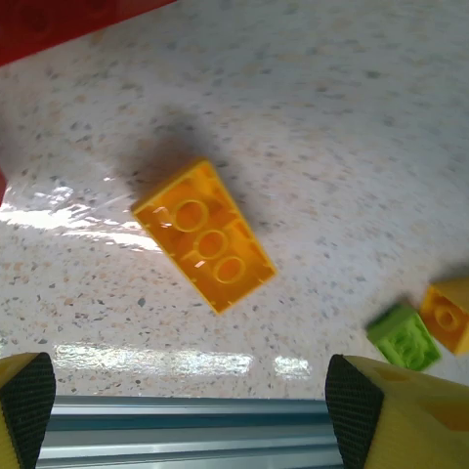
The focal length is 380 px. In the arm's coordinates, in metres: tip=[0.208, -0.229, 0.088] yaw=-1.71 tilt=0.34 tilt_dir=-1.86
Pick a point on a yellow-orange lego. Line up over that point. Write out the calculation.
Yellow-orange lego: pixel (190, 215)
Where the gripper would land: (129, 230)
Offset right in the picture: about 0.019 m
Offset up in the picture: about 0.014 m
Picture right, in the arm's axes = (cos(yaw), sin(yaw)) = (cos(-1.71), sin(-1.71)) = (-0.139, -0.990)
Picture up, in the arm's axes = (-sin(yaw), cos(yaw)) = (0.990, -0.139)
Move = offset right * picture right + offset up * picture up = 0.019 * (-0.139, -0.990) + 0.014 * (0.990, -0.139) = (0.011, -0.021) m
Goal = tip + move = (0.208, -0.229) + (0.011, -0.021) = (0.219, -0.250) m
Distance to move = sqrt(0.011^2 + (-0.021)^2) = 0.024 m
Already lined up (within 0.02 m)? 0.024 >= 0.02, so no
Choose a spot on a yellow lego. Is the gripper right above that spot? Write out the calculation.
Yellow lego: pixel (459, 308)
Where the gripper would land: (129, 230)
Offset right in the picture: about 0.180 m
Offset up in the picture: about -0.070 m
Picture right, in the arm's axes = (cos(yaw), sin(yaw)) = (cos(-1.71), sin(-1.71)) = (-0.139, -0.990)
Picture up, in the arm's axes = (-sin(yaw), cos(yaw)) = (0.990, -0.139)
Move = offset right * picture right + offset up * picture up = 0.180 * (-0.139, -0.990) + (-0.070) * (0.990, -0.139) = (-0.094, -0.168) m
Goal = tip + move = (0.208, -0.229) + (-0.094, -0.168) = (0.114, -0.397) m
Distance to move = sqrt((-0.094)^2 + (-0.168)^2) = 0.193 m
Lined up (within 0.02 m)? 0.193 >= 0.02, so no
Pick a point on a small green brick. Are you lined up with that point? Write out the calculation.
Small green brick: pixel (401, 336)
Where the gripper would land: (129, 230)
Offset right in the picture: about 0.159 m
Offset up in the picture: about -0.097 m
Picture right, in the arm's axes = (cos(yaw), sin(yaw)) = (cos(-1.71), sin(-1.71)) = (-0.139, -0.990)
Picture up, in the arm's axes = (-sin(yaw), cos(yaw)) = (0.990, -0.139)
Move = offset right * picture right + offset up * picture up = 0.159 * (-0.139, -0.990) + (-0.097) * (0.990, -0.139) = (-0.118, -0.144) m
Goal = tip + move = (0.208, -0.229) + (-0.118, -0.144) = (0.090, -0.373) m
Distance to move = sqrt((-0.118)^2 + (-0.144)^2) = 0.186 m
Lined up (within 0.02 m)? 0.186 >= 0.02, so no
